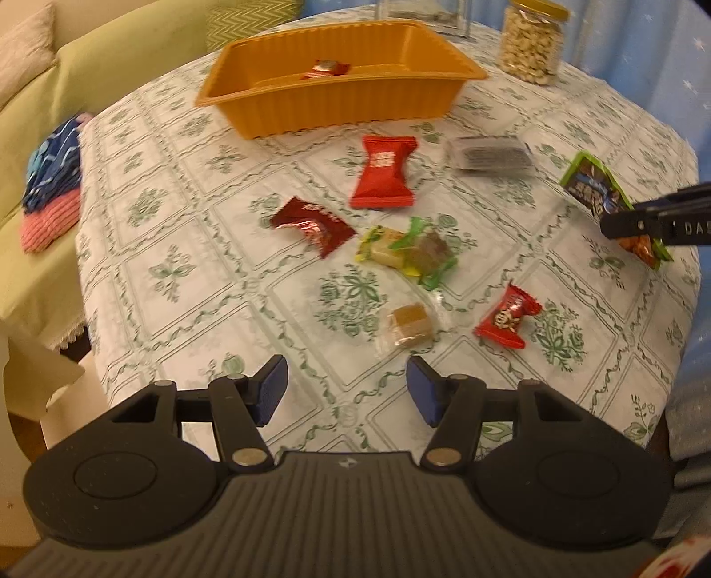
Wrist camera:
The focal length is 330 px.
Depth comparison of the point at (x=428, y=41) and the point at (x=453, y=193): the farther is the point at (x=428, y=41).
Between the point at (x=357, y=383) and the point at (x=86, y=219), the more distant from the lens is the point at (x=86, y=219).
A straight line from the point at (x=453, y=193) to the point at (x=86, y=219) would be 36 cm long.
